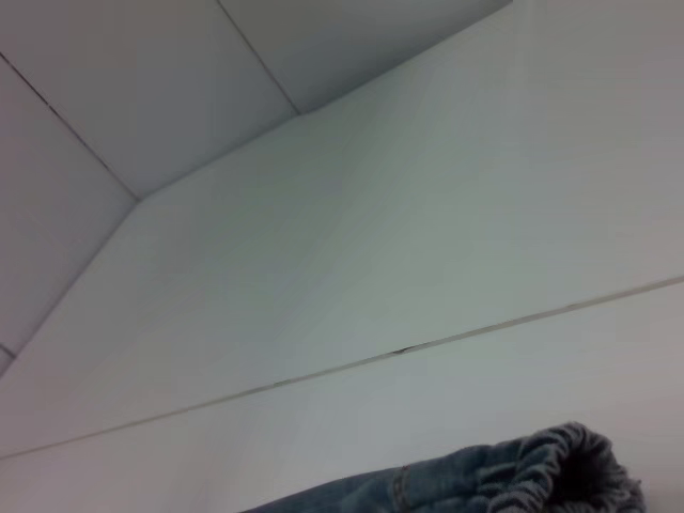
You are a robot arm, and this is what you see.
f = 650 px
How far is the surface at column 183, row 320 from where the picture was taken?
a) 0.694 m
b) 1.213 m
a
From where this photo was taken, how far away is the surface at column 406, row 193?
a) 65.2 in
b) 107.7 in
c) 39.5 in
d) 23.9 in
d
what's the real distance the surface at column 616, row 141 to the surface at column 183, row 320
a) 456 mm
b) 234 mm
a
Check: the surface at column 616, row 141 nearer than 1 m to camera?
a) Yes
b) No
a
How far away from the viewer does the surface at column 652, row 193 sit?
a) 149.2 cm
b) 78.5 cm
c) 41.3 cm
c
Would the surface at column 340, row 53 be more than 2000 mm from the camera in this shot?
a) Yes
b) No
b
